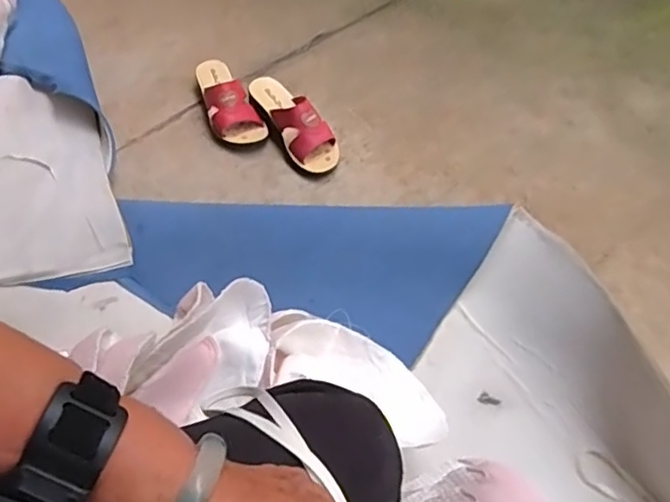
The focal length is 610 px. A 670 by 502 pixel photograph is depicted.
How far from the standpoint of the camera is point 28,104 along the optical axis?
105.4cm

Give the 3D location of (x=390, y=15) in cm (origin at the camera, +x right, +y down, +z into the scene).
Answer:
(10.6, -49.0, 129.7)

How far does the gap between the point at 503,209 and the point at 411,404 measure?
33.1cm

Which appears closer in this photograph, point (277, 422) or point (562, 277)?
point (277, 422)

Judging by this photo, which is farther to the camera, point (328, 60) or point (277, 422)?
point (328, 60)

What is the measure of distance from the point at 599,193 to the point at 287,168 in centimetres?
49.4

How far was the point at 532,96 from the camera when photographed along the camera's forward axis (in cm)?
117.6

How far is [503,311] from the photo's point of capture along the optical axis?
2.933 feet

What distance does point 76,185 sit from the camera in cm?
93.9

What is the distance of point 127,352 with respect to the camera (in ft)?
1.507

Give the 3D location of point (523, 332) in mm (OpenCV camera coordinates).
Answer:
(244, 109, 875)

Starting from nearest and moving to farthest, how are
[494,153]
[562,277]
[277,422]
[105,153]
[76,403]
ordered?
1. [76,403]
2. [277,422]
3. [562,277]
4. [105,153]
5. [494,153]

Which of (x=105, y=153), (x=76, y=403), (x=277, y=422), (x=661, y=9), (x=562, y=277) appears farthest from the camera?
(x=661, y=9)

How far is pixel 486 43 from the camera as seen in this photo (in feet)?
4.097

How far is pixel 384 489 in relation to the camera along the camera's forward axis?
0.390 m

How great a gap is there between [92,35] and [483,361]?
98.0 cm

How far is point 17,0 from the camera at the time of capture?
1.104 metres

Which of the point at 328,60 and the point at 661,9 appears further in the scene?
the point at 661,9

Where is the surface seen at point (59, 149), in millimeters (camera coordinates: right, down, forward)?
(-485, -178, 998)

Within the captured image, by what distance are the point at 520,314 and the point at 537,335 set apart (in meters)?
0.035

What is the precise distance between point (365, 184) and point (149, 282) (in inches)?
15.44

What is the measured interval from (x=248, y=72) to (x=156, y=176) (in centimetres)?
31.8

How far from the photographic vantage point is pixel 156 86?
1.146 metres
